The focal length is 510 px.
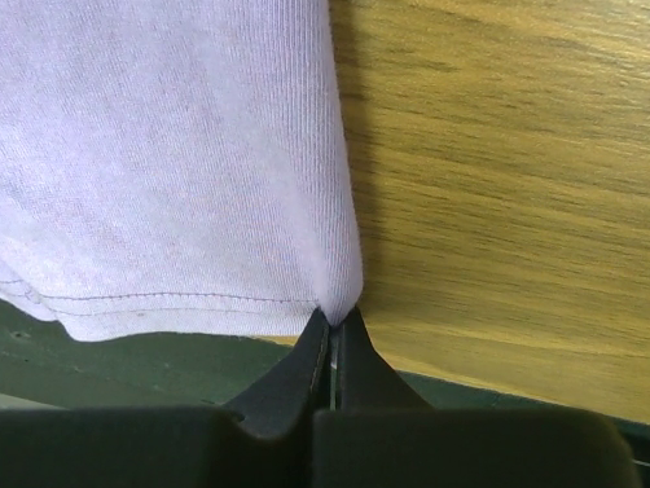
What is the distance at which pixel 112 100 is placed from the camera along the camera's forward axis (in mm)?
109

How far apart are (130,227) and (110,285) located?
0.095ft

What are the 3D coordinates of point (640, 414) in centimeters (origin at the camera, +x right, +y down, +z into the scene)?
(10.5, 5.7, 16.2)

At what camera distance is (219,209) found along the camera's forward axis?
126 mm

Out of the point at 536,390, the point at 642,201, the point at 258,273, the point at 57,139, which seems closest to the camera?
the point at 642,201

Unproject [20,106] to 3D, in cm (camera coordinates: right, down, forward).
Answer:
(-6.6, -3.0, 11.5)

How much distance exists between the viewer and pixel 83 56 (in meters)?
0.102

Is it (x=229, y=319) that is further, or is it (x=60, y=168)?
(x=229, y=319)

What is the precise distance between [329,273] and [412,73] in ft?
0.186

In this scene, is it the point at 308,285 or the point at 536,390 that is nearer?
the point at 308,285

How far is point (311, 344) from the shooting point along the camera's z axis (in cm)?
11.2

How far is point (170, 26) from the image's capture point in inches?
3.63

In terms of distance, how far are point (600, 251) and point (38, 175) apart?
0.440 feet

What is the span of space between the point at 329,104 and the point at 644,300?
0.293ft

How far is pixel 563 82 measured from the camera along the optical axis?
0.082m

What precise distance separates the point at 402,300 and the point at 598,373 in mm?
65

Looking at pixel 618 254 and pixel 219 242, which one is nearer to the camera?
pixel 618 254

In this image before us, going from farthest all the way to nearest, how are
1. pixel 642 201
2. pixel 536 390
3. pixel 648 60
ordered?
1. pixel 536 390
2. pixel 642 201
3. pixel 648 60

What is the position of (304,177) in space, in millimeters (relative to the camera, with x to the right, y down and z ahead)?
(-4, -14, 108)

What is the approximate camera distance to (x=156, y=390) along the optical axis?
23.8 cm

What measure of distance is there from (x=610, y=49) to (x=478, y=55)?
2.0 cm

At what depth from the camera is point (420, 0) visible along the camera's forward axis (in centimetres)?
7.8

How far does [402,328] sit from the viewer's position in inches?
5.96
